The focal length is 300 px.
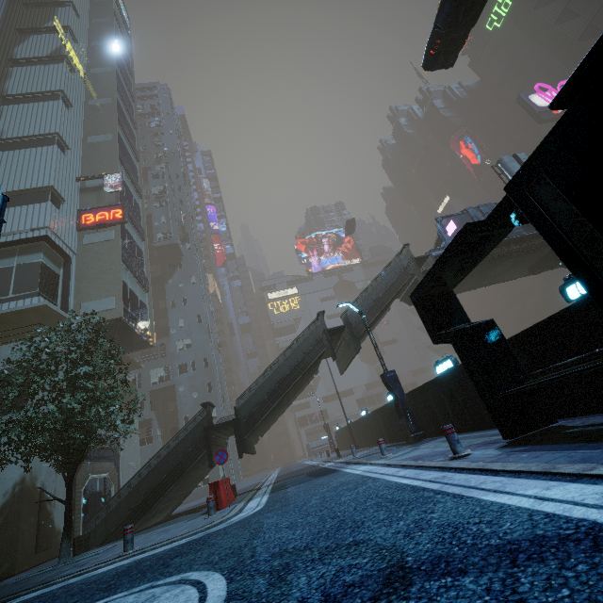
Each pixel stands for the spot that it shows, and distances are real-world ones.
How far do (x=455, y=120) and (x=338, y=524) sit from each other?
311 feet

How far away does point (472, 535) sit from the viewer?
8.03 feet

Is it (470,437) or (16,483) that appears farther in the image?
(16,483)

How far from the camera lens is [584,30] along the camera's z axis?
4947 centimetres

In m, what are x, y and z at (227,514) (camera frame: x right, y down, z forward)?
(-2.17, 6.25, 8.83)

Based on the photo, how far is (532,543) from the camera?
6.71 feet

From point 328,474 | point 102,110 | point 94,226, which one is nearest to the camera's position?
point 328,474

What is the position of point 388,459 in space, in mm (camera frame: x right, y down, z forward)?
(2827, 5120, 9781)

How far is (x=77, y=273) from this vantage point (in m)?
21.3

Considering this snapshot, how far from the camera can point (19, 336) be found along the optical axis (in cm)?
1838

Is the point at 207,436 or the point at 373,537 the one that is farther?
the point at 207,436

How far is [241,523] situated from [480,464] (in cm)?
514

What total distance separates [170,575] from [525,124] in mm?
96425

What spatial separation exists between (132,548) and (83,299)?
17.8 meters

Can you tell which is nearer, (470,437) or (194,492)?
(470,437)

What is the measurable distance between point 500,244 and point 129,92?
153 ft

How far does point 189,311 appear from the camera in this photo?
39312 millimetres

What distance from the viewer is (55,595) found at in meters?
5.44

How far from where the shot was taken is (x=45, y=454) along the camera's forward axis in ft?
33.6

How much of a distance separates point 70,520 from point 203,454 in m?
4.79

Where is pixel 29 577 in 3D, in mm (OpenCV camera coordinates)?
(-7973, 8084, 8844)

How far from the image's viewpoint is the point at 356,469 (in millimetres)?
9812

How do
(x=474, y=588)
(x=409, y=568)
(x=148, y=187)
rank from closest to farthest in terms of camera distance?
(x=474, y=588) < (x=409, y=568) < (x=148, y=187)
